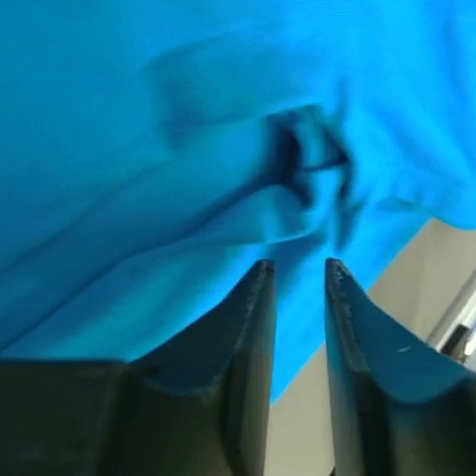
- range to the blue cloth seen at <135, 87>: 105 millimetres
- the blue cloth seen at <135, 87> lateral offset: left by 33 millimetres
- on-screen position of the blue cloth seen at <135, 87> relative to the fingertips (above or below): above
